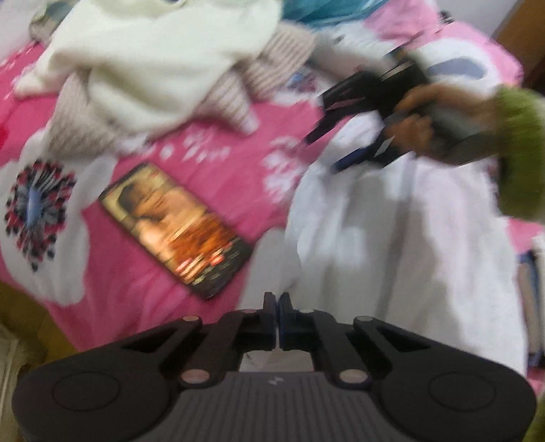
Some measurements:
the spot at (247, 32) range from camera:
36.7cm
the spot at (340, 216) depth estimate:
33.6cm
range to the spot at (57, 155):
25.1cm
the spot at (137, 61) z-depth:
27.2cm
range to the spot at (378, 106):
26.1cm
additional distance the spot at (207, 14) beyond the spot at (95, 36):
11.3cm
the spot at (57, 155) / the spot at (95, 36) distance:
18.6cm
